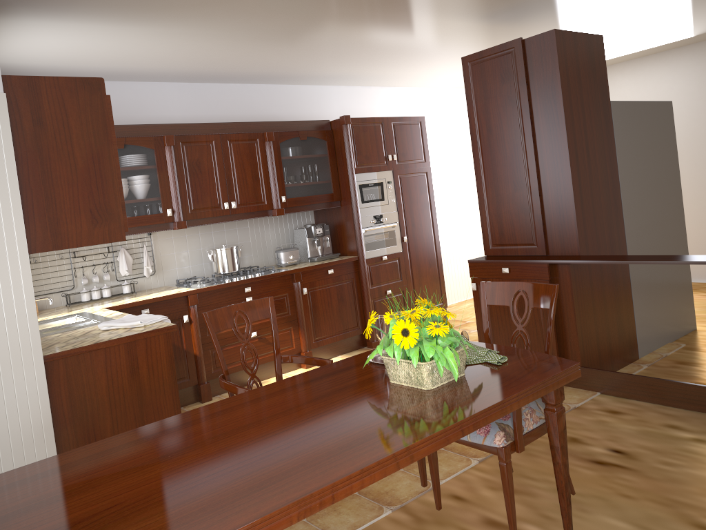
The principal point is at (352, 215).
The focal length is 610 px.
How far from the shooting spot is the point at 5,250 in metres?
2.48

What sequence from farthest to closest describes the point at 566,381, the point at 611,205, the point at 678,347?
the point at 678,347 → the point at 611,205 → the point at 566,381

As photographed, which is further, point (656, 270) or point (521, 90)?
point (656, 270)

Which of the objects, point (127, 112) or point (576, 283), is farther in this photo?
point (127, 112)

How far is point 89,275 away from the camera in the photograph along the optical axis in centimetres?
451

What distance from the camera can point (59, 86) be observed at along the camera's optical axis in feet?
9.06

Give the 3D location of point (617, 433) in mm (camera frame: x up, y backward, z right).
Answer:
(-1084, -3051, 1324)

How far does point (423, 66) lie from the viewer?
5636 millimetres

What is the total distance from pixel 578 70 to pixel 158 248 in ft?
11.0

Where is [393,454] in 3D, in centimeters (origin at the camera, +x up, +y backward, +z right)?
(-52, -134, 9)

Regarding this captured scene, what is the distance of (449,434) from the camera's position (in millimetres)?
1455

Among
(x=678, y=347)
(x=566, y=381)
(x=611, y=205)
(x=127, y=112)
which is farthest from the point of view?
(x=127, y=112)

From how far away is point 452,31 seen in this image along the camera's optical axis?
4.48 metres

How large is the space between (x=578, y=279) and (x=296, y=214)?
2.75 m

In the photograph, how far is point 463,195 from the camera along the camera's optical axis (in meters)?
7.12

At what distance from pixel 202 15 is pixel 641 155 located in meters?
3.09

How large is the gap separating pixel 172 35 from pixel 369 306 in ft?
9.06

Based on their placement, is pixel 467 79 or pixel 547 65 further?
pixel 467 79

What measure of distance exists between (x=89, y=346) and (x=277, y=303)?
215 cm

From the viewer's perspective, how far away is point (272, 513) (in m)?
1.15

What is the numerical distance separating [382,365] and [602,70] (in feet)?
9.55

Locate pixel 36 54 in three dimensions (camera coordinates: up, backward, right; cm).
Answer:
(100, -376, -195)

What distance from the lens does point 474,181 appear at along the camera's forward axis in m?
7.25
